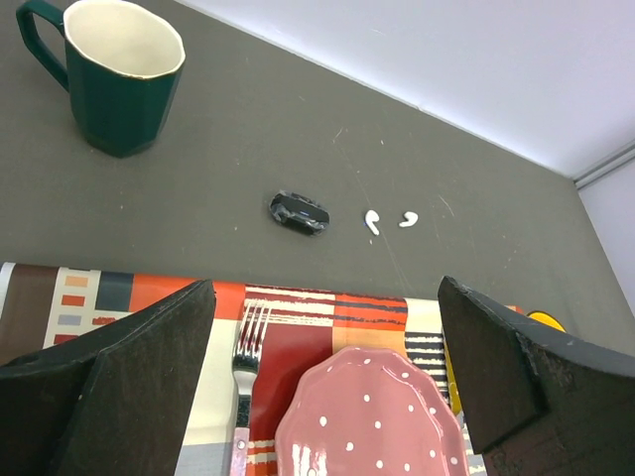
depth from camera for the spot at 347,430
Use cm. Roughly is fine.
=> 34 cm, roughly.
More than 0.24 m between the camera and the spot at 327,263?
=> yes
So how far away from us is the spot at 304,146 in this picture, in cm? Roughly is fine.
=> Looks like 50 cm.
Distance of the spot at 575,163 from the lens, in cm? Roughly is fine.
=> Around 87 cm.
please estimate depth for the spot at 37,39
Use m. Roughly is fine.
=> Roughly 0.31 m from the viewpoint.
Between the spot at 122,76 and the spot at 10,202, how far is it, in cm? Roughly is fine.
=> Roughly 14 cm in a straight line.
